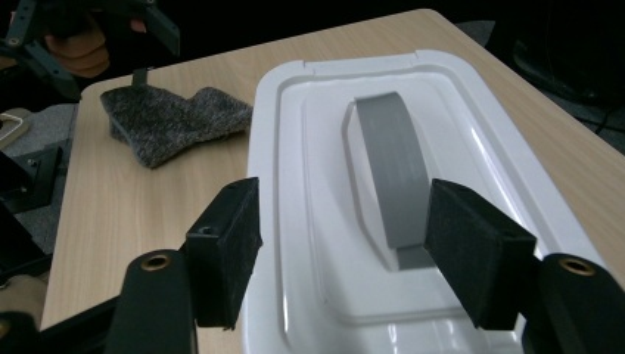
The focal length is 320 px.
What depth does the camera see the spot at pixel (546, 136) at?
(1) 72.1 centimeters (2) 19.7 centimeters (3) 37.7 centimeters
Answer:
(3) 37.7 centimeters
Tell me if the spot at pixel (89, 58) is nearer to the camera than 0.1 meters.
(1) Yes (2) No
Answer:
(2) No
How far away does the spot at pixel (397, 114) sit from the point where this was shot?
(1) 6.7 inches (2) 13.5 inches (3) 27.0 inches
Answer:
(1) 6.7 inches
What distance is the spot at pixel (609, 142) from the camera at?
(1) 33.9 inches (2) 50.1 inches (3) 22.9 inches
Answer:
(2) 50.1 inches
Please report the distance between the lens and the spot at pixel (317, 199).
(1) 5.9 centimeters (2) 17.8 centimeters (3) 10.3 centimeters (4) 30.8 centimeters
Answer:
(2) 17.8 centimeters
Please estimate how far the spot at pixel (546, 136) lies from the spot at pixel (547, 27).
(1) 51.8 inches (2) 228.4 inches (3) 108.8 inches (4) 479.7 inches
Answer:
(1) 51.8 inches
